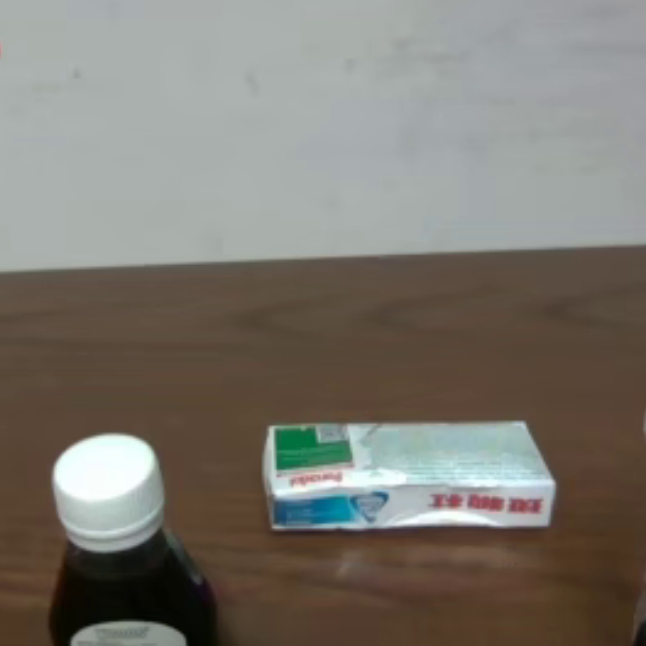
How wide is the box near (351, 475) from the gripper's point of view? Answer in centimeters.
Approx. 4.7cm

Estimate the real-world distance between the bottle near (133, 615) and the box near (351, 475). Answer in centimeters.
Approx. 13.4cm

what is distance of the box near (351, 475) to the camera
Answer in centimeters.
Approx. 33.6cm

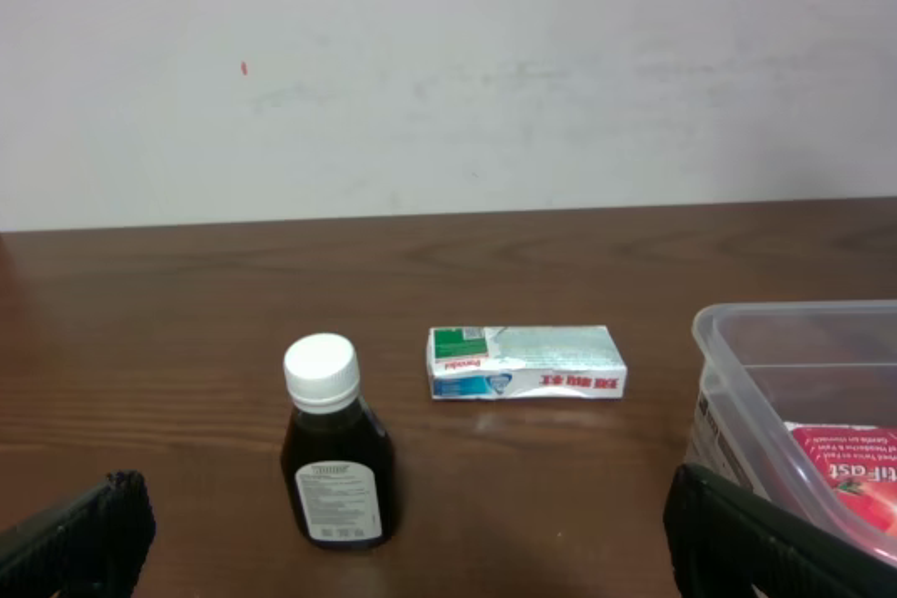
How wide is the bottle near (337, 454) from the gripper's point of view? Answer in centimeters.
Approx. 4.7cm

Estimate the real-world distance between the bottle near (337, 454) and the box near (489, 362). Answer in centimeters.
Approx. 13.5cm

what is distance of the box near (489, 362) to the camera
Answer in centimeters.
Approx. 33.5cm

